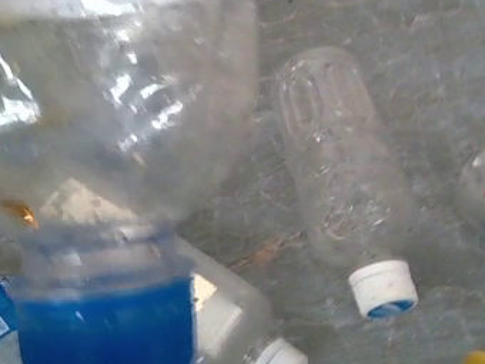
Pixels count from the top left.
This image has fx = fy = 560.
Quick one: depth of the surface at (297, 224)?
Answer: about 14.3 in
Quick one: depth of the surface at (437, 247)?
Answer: about 13.1 in
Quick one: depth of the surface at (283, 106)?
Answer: about 13.7 in
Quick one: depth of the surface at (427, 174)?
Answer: about 14.1 in
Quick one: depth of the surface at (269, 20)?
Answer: about 18.0 in
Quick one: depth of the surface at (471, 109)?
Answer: about 14.6 in
